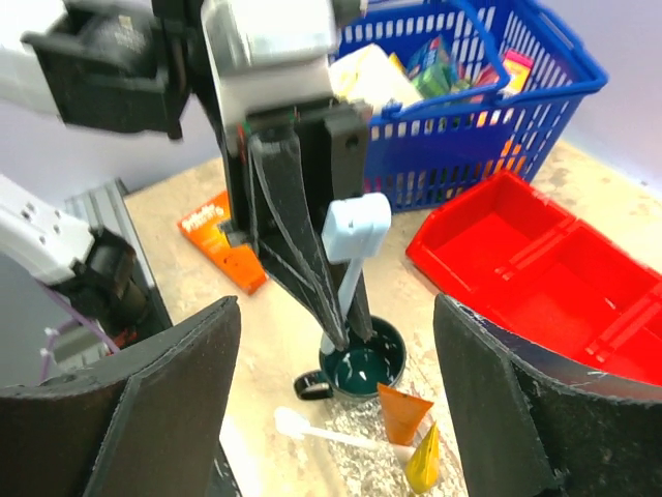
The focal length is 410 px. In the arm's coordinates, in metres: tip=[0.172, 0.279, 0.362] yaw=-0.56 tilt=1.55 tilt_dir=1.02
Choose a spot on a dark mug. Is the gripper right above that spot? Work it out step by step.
Dark mug: pixel (348, 375)
Going straight down, the gripper lands at: (367, 481)
Offset right in the picture: about -0.018 m
Offset up in the picture: about 0.110 m
Picture right, in the arm's axes = (cos(yaw), sin(yaw)) = (cos(-0.56), sin(-0.56)) = (0.847, -0.531)
Picture up, in the arm's axes = (-sin(yaw), cos(yaw)) = (0.531, 0.847)
Move = offset right * picture right + offset up * picture up = -0.018 * (0.847, -0.531) + 0.110 * (0.531, 0.847) = (0.043, 0.103) m
Goal = tip + move = (0.172, 0.279) + (0.043, 0.103) = (0.215, 0.382) m
Length of the move = sqrt(0.043^2 + 0.103^2) = 0.112 m
Lined up (within 0.02 m)? 0.112 >= 0.02, so no
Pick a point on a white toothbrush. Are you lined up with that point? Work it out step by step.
White toothbrush: pixel (293, 425)
Going straight down, the gripper lands at: (367, 481)
Offset right in the picture: about -0.058 m
Offset up in the picture: about 0.024 m
Picture right, in the arm's axes = (cos(yaw), sin(yaw)) = (cos(-0.56), sin(-0.56)) = (0.847, -0.531)
Picture up, in the arm's axes = (-sin(yaw), cos(yaw)) = (0.531, 0.847)
Move = offset right * picture right + offset up * picture up = -0.058 * (0.847, -0.531) + 0.024 * (0.531, 0.847) = (-0.036, 0.051) m
Goal = tip + move = (0.172, 0.279) + (-0.036, 0.051) = (0.136, 0.330) m
Length of the move = sqrt((-0.036)^2 + 0.051^2) = 0.062 m
Lined up (within 0.02 m)? 0.062 >= 0.02, so no
